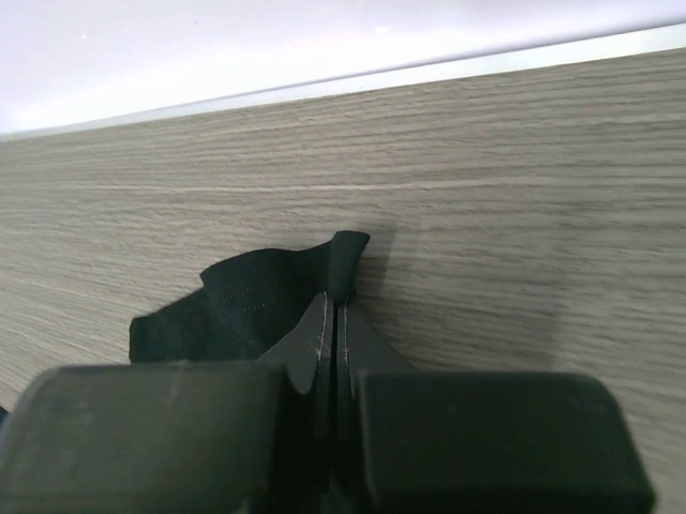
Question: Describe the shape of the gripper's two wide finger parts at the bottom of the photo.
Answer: Blocky, with rounded corners

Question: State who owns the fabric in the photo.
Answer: I can't tell who owns the fabric from a photo.

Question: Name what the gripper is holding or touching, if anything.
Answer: A piece of dark cloth

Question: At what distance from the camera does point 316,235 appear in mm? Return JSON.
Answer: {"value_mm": 164}

